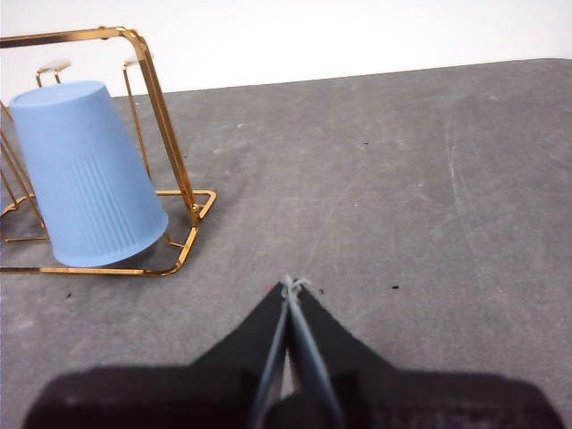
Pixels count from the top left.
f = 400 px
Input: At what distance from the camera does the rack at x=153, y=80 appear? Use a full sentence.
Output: The camera is separated from the rack at x=153, y=80 by 0.297 m.
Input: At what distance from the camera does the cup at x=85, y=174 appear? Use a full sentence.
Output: The camera is separated from the cup at x=85, y=174 by 0.248 m.
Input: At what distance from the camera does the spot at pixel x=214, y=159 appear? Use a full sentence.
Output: The camera is separated from the spot at pixel x=214, y=159 by 0.487 m.
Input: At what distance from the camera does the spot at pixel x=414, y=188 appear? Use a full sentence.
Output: The camera is separated from the spot at pixel x=414, y=188 by 0.389 m.
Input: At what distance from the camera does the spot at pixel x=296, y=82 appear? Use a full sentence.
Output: The camera is separated from the spot at pixel x=296, y=82 by 0.714 m.
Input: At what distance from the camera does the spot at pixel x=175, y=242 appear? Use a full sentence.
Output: The camera is separated from the spot at pixel x=175, y=242 by 0.354 m.
